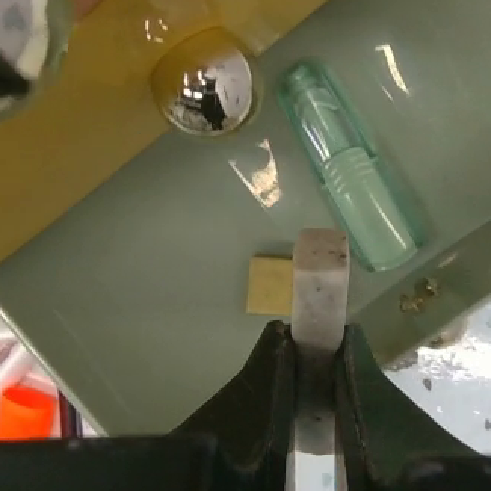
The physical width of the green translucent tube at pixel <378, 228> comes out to 0.9 inches.
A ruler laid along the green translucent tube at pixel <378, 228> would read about 3.4 inches.
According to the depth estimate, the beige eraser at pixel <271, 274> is 9.1 inches from the camera.
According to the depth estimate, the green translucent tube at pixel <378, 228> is 9.1 inches from the camera.
